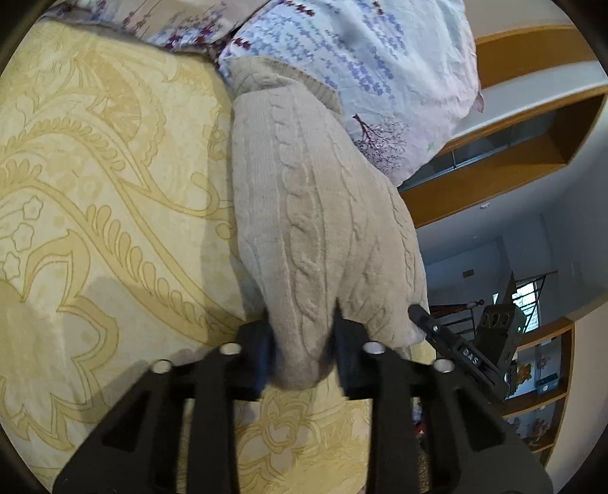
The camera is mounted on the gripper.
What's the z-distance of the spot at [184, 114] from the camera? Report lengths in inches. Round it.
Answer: 5
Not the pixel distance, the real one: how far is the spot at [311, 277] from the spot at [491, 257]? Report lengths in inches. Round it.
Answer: 200
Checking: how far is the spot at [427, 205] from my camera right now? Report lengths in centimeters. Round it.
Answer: 156
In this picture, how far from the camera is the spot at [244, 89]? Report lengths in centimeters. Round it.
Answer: 16
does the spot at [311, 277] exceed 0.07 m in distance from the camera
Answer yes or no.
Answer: Yes.
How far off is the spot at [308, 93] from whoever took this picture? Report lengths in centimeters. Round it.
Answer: 15
